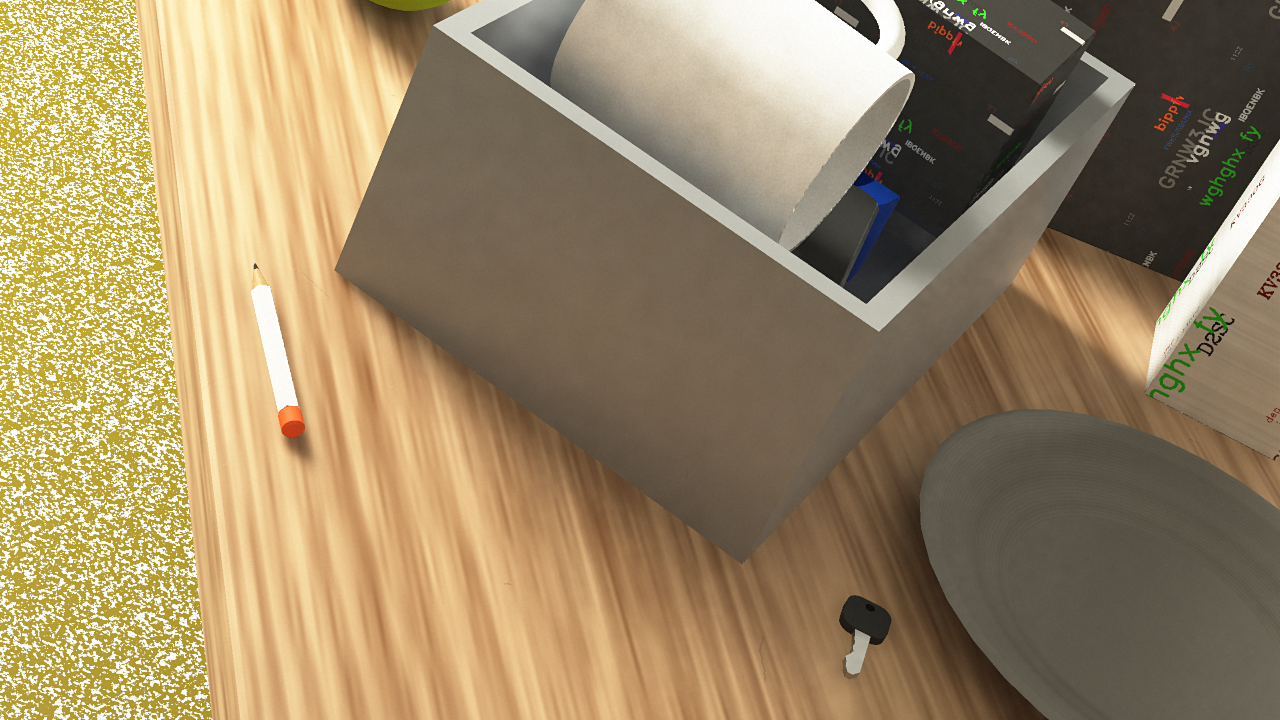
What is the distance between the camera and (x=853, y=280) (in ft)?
3.564

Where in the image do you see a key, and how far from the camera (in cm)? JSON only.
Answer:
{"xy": [862, 630], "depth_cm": 89.9}

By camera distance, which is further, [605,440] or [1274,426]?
[1274,426]

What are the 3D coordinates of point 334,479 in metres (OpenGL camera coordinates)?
(-0.109, -0.043, -0.854)

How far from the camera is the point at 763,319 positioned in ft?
2.821

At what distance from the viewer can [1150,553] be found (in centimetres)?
101.2

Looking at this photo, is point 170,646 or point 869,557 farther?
point 170,646

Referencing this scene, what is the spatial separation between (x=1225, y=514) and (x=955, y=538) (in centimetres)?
15.8

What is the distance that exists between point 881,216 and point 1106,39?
16.5cm

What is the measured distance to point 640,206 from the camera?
2.841 ft

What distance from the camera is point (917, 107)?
3.394 feet

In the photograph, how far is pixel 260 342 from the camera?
2.938 feet

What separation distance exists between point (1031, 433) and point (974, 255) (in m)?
0.110

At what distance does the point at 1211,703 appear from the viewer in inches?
37.37

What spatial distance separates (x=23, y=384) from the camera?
5.755ft

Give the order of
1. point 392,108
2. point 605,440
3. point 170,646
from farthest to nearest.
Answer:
point 170,646 → point 392,108 → point 605,440

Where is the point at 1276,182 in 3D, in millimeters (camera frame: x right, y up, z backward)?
(285, 79, -1067)

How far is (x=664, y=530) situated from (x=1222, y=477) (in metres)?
0.286
